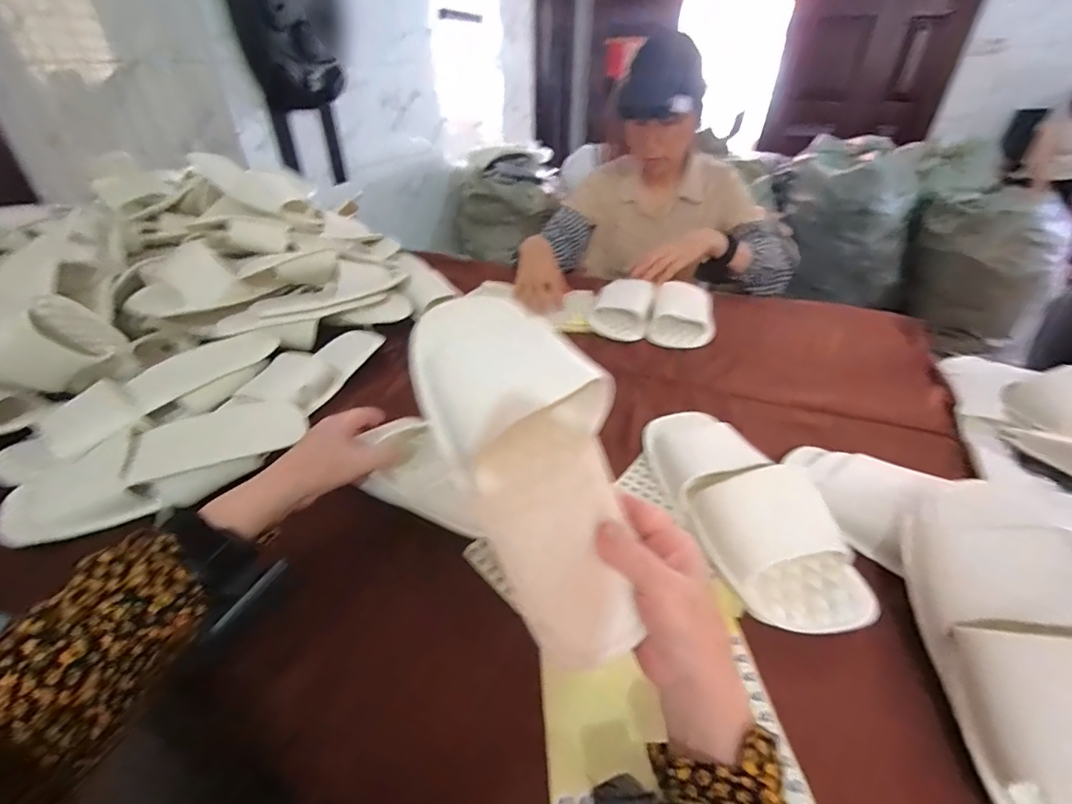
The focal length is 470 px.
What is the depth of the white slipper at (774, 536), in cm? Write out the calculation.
Edge pixels: (685, 413), (840, 633)
Physical span across the view ≈ 27.2 cm
Span in pixels = √((840 - 685)² + (633 - 413)²) = 269 px
Depth = focal length · physical span / span in pixels = 470 · 27.2 / 269 = 47.5 cm
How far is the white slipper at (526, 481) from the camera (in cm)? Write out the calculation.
Edge pixels: (468, 293), (635, 646)
Physical span across the view ≈ 25.9 cm
Span in pixels = √((635 - 468)² + (646 - 293)²) = 391 px
Depth = focal length · physical span / span in pixels = 470 · 25.9 / 391 = 31.1 cm
